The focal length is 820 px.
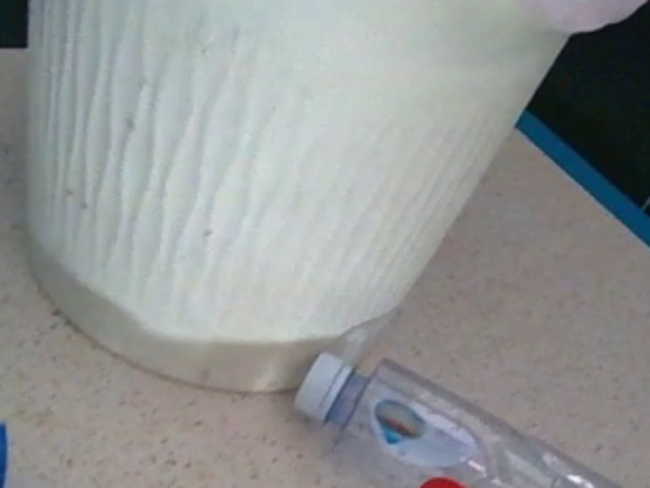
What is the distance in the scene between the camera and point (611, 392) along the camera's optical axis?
1.727ft

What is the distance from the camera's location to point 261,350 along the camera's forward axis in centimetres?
40.5

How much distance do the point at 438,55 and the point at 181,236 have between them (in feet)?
0.438

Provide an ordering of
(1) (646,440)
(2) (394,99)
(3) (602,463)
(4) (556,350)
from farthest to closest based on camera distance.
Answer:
1. (4) (556,350)
2. (1) (646,440)
3. (3) (602,463)
4. (2) (394,99)

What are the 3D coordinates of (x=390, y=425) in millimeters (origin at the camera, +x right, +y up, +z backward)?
(31, -87, -386)

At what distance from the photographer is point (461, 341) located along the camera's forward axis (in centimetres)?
51.7

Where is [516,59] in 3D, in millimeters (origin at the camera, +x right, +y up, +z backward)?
(75, 71, -322)

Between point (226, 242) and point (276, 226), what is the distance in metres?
0.024

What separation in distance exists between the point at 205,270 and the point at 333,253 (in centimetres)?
5.7

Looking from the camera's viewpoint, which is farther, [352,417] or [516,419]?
[516,419]

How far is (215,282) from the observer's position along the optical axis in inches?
14.63

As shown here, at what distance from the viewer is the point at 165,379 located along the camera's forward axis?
1.372ft

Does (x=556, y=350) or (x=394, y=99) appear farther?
(x=556, y=350)

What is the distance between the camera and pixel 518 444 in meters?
0.385

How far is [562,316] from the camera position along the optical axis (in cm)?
57.6

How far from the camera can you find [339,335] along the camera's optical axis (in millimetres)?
419

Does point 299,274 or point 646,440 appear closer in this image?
point 299,274

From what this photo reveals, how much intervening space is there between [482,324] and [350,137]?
0.255m

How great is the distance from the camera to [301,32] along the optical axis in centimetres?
29.1

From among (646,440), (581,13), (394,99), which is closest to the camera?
(581,13)

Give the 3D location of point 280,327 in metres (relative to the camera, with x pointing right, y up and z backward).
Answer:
(-0.021, -0.040, -0.395)

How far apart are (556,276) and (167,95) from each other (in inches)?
15.10

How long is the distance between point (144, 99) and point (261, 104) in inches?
1.93
